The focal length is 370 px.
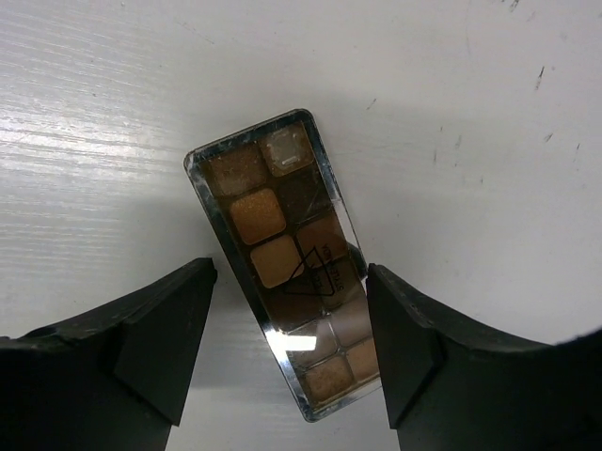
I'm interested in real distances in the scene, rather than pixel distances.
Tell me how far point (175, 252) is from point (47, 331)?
0.238ft

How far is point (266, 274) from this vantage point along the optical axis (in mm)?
152

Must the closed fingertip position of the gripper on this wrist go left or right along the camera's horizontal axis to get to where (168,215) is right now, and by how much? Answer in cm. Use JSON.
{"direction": "left", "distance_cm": 4.5}

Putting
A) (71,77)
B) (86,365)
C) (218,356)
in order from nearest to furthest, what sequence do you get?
(86,365) → (71,77) → (218,356)

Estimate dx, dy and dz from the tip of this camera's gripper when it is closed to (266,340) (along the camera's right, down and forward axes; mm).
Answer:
(-9, 31, 9)

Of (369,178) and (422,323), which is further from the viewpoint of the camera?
(369,178)

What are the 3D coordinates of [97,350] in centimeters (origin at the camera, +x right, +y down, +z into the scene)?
(-3.9, 2.3, 6.9)

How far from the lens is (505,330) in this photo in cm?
19.6

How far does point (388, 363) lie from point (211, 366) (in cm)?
8.4

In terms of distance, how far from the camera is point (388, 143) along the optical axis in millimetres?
160

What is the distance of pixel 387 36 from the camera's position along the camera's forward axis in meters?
0.151

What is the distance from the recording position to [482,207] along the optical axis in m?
0.178

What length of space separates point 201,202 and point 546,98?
0.168 m

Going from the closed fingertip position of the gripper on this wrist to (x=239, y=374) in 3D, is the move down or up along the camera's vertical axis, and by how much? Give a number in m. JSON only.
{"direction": "down", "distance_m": 0.048}

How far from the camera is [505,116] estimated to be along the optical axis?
6.75 inches

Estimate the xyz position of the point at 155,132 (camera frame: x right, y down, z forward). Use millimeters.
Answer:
(-54, -36, 137)

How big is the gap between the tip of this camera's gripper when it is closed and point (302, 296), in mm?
16

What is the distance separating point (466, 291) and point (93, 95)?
0.184 metres

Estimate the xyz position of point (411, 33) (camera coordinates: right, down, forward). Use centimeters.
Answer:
(4.6, -8.2, 15.4)

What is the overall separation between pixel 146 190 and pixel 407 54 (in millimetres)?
120

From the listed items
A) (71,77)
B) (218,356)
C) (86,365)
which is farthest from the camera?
(218,356)

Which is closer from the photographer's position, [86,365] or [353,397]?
[86,365]

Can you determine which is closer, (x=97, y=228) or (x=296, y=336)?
(x=97, y=228)

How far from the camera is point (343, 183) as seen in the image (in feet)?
0.522

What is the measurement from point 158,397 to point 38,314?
0.245 feet

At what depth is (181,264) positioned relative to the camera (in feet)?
0.488

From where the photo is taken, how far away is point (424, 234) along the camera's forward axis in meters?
0.173
